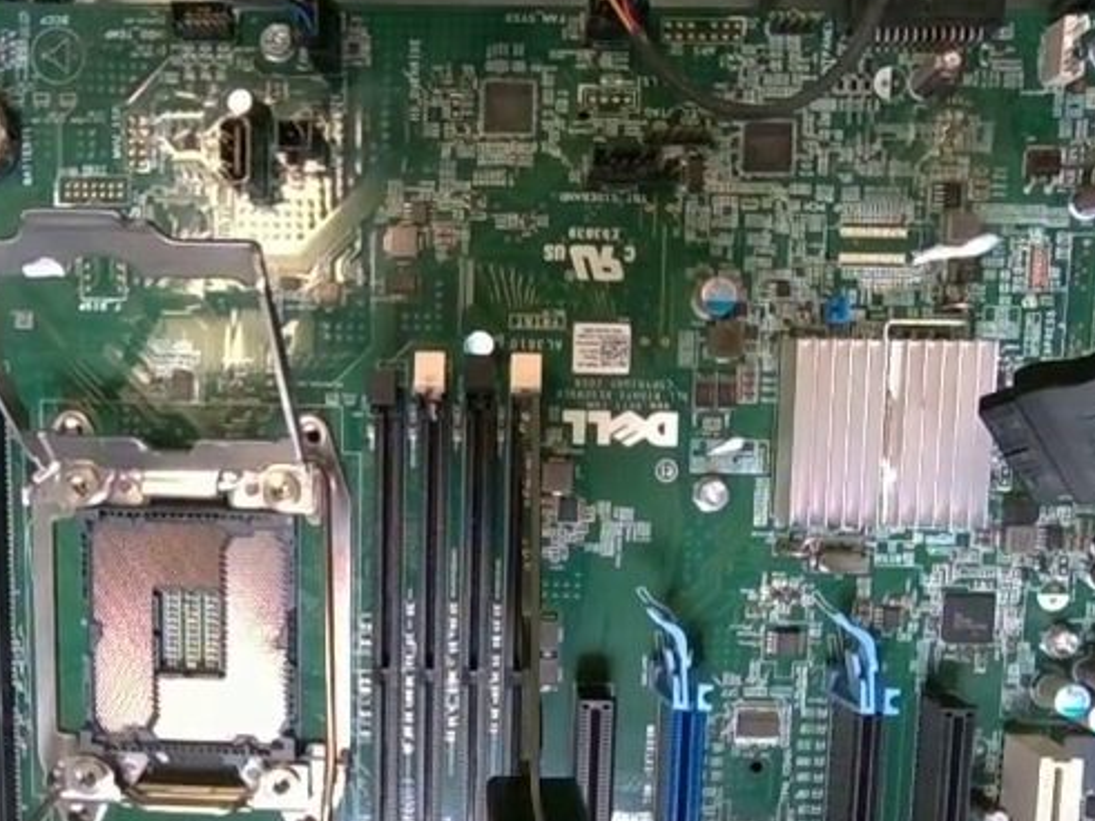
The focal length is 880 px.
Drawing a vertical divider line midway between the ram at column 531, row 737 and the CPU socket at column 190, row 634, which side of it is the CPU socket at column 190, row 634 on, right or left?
left
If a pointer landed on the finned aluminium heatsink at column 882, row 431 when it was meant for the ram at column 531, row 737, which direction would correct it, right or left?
left
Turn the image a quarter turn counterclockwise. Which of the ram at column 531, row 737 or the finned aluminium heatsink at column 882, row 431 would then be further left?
the finned aluminium heatsink
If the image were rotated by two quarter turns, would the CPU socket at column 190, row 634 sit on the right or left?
right
